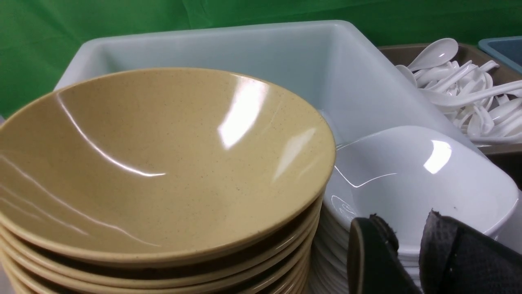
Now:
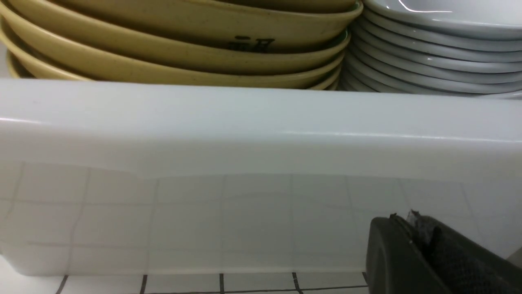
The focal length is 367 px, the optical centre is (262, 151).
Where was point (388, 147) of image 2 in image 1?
out of view
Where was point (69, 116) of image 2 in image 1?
out of view
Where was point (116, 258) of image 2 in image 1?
out of view
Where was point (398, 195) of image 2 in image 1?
out of view
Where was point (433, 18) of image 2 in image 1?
hidden
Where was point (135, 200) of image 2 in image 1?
out of view
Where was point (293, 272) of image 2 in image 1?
out of view
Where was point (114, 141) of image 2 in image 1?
out of view
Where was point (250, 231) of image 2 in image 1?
out of view
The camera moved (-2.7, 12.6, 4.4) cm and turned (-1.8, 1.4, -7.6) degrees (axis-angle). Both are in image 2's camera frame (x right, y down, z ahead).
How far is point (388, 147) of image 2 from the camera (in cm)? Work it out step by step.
Match in image 1: out of view, so can't triangulate
Estimated depth: about 13.2 cm
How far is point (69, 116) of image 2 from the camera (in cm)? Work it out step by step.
Match in image 1: out of view, so can't triangulate
Estimated depth: about 12.5 cm
